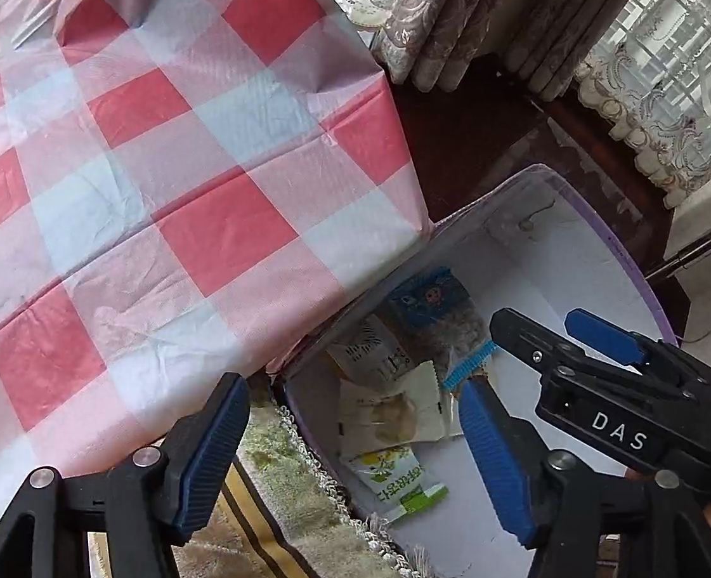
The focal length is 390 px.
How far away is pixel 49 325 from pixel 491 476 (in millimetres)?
187

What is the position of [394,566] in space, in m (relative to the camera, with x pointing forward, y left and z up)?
(0.128, -0.016, -0.111)

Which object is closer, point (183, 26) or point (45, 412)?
point (45, 412)

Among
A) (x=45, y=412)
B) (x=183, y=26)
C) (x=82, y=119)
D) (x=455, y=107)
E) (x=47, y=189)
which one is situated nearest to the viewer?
(x=45, y=412)

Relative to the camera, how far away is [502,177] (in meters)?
1.244

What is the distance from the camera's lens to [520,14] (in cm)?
110.1

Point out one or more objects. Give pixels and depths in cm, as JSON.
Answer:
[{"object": "striped cushion", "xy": [283, 569], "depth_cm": 10.5}, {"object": "red-and-white checked cloth", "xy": [136, 157], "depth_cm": 18.5}, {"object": "blue packet", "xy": [429, 302], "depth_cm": 33.5}, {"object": "pale packet", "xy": [390, 408], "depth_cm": 28.5}]

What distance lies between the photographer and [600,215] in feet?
4.510

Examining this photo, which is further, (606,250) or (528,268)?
(528,268)

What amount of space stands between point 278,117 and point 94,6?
0.191 metres

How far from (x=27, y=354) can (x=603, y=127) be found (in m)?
1.852

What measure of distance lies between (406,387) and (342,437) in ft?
0.200

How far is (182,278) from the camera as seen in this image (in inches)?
6.66

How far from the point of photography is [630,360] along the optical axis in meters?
0.183

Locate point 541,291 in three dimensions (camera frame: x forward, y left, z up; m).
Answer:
(0.403, -0.208, -0.004)

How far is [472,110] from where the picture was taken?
4.334 feet

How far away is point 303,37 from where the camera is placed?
0.203m

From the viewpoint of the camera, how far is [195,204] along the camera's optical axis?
184 millimetres
